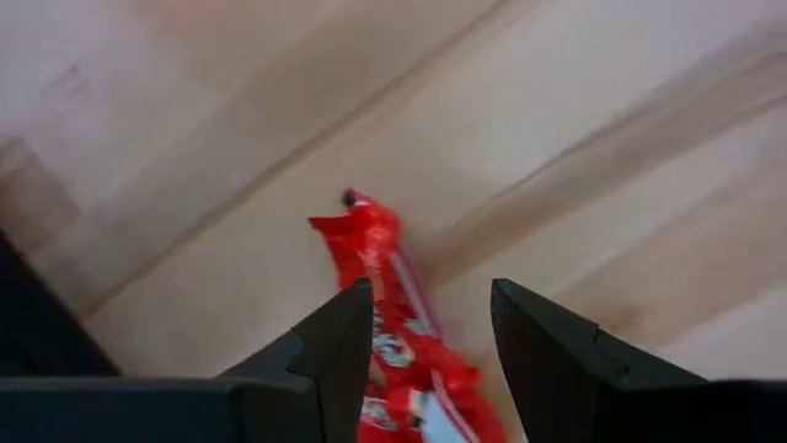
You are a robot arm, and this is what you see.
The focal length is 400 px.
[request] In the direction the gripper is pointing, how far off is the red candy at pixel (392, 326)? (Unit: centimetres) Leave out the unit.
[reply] 2.0
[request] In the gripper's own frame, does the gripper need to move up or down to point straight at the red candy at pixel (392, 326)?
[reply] down
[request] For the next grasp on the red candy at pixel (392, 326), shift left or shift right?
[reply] left
